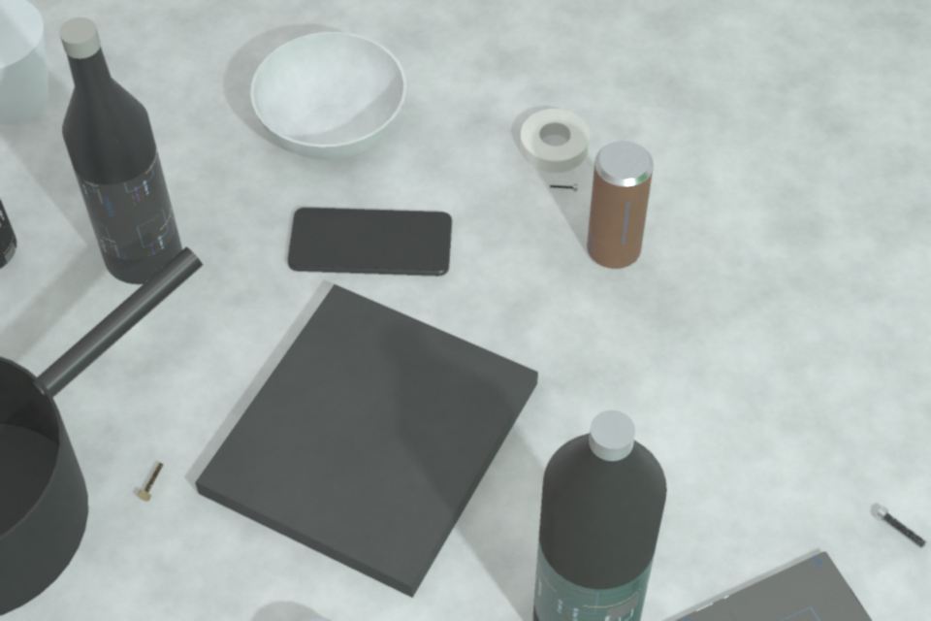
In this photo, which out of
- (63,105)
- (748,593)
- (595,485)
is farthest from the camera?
(63,105)

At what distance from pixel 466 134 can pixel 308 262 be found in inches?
8.97

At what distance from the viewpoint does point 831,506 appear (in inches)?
53.04

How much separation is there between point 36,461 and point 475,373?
398mm

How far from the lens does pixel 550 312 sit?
1.465 metres

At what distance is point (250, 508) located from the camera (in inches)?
52.13

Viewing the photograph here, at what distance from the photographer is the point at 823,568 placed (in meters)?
1.303

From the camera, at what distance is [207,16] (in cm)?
169.2

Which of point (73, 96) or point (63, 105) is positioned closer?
point (73, 96)

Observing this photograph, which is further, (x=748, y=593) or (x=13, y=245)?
(x=13, y=245)

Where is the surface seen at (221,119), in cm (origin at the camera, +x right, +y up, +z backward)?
(-25.3, 19.8, -160.7)

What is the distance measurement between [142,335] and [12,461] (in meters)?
0.168

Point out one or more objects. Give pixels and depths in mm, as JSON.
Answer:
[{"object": "bottle", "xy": [598, 525], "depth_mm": 1066}]

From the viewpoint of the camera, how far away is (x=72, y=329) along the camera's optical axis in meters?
1.458

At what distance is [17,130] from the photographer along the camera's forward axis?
62.99 inches

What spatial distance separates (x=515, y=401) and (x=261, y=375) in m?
0.237

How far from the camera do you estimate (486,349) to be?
1415mm

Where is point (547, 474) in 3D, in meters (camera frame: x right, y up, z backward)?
(0.058, -0.116, -1.096)
